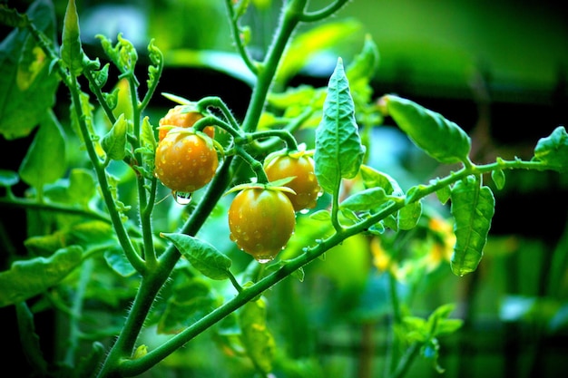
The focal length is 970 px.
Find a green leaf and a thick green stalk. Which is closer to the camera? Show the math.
Green leaf: at (337, 135), depth ≈ 33.5 cm
Thick green stalk: at (103, 182), depth ≈ 37.2 cm
Compare the depths: 33.5 < 37.2
Closer: green leaf
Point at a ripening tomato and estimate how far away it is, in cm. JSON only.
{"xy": [261, 221], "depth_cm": 34.3}
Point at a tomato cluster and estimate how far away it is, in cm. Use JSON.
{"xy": [252, 201], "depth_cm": 34.5}
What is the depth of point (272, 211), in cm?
34.3
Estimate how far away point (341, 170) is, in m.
0.339
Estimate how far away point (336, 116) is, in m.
0.333
